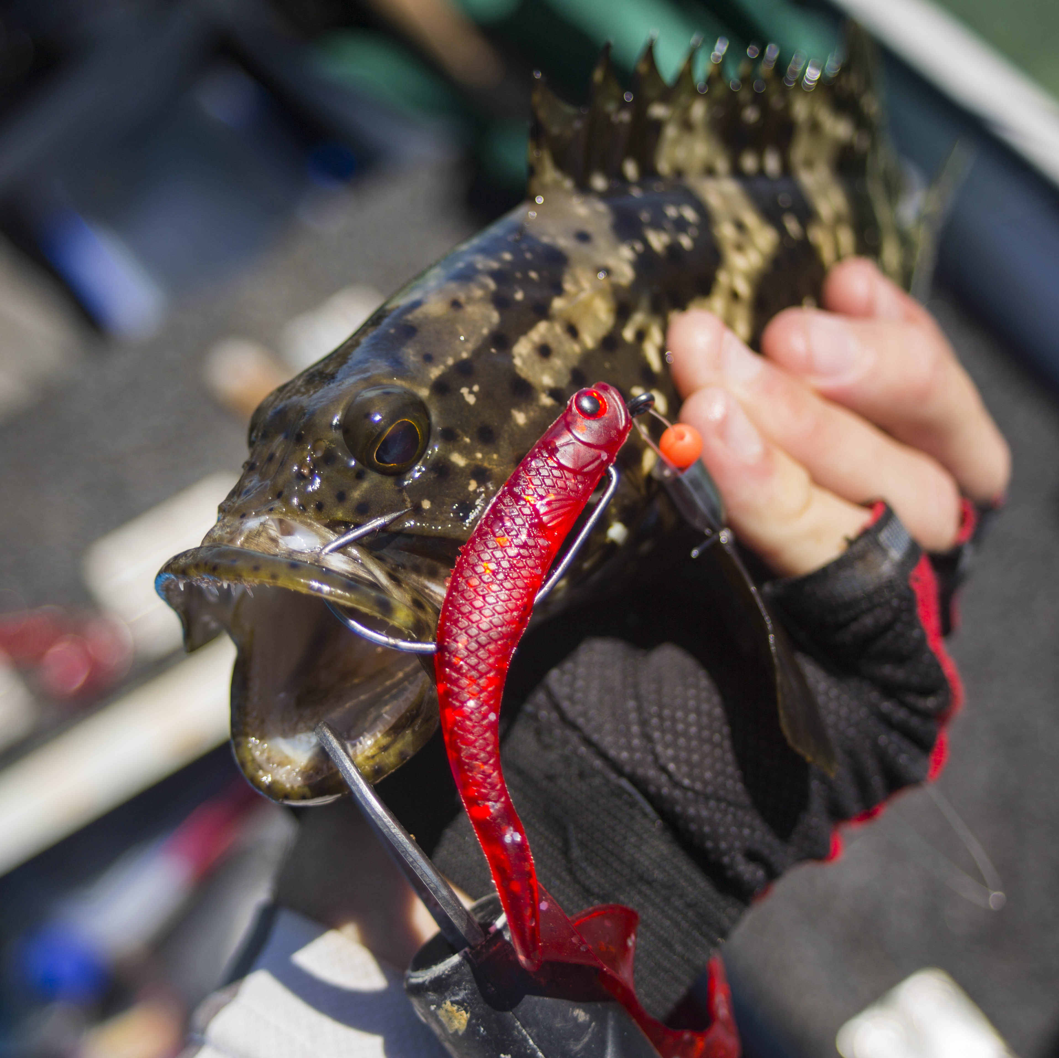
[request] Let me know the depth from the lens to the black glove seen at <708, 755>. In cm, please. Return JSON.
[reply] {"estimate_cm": 21.2}
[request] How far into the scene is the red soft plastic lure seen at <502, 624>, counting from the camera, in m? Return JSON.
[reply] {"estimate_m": 0.155}
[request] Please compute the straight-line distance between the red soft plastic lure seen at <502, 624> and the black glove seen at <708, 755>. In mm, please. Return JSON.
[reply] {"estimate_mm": 76}
